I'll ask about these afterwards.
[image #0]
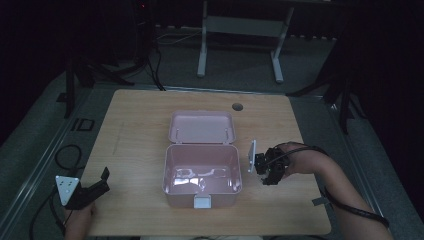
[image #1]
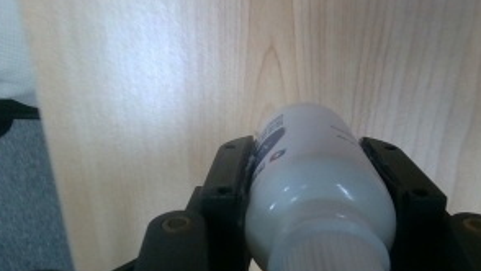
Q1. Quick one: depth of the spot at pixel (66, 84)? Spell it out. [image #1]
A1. one hundred ninety-six millimetres

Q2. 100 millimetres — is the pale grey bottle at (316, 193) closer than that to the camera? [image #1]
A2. yes

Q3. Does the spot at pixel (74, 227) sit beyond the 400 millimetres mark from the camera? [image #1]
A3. no

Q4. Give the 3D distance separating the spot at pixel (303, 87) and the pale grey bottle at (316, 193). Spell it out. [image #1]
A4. one hundred twenty-five millimetres

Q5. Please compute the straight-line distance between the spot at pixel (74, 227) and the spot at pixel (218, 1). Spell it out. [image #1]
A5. one hundred fifty-nine millimetres

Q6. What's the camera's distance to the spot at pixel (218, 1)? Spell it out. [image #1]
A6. one hundred seventy-eight millimetres

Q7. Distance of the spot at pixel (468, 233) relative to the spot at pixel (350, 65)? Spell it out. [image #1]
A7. one hundred thirty-two millimetres

